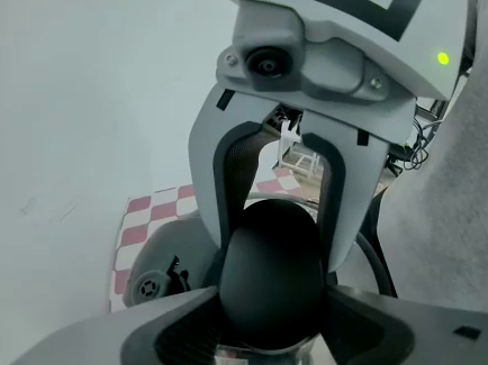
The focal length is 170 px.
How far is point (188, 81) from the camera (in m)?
0.527
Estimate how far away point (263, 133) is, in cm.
10.5
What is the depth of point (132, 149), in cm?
44.9
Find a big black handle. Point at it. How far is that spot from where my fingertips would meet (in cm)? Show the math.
Where the fingertips would meet: pixel (277, 281), depth ~ 11.0 cm
Big black handle: pixel (268, 270), depth ~ 8.6 cm
Forward = object depth - fingertip depth = 8.6 - 11.0 = -2.4 cm
Right of the fingertips ~ -0.7 cm
Down from the fingertips ~ -1.8 cm
Straight-line distance = sqrt(forward**2 + right**2 + down**2) = sqrt((-2.4)**2 + (-0.7)**2 + (-1.8)**2) = 3.1 cm
